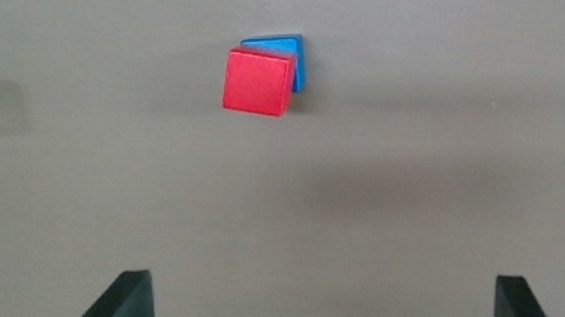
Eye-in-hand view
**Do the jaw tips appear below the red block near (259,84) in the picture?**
yes

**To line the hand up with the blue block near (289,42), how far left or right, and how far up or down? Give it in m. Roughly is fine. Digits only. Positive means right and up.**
-0.05, 0.05

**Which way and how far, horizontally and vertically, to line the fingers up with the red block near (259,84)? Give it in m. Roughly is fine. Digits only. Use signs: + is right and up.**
-0.07, 0.02

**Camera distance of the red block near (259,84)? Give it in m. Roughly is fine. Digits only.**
0.46

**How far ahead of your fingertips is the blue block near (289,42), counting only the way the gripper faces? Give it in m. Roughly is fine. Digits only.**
0.36

